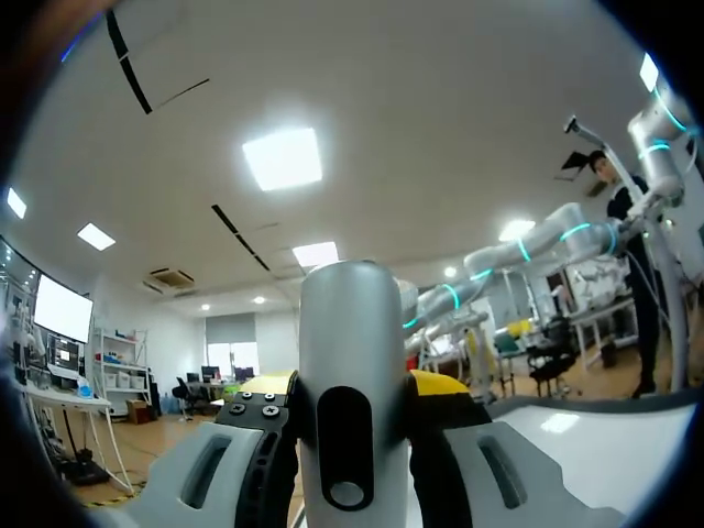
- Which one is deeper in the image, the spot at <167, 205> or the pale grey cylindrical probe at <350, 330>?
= spot at <167, 205>
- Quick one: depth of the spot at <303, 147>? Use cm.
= 163.8
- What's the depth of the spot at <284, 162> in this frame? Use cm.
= 171.9
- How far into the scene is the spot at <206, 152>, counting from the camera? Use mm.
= 1444
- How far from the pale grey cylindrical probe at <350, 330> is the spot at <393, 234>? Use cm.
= 335.7
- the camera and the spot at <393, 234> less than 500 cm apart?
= Yep
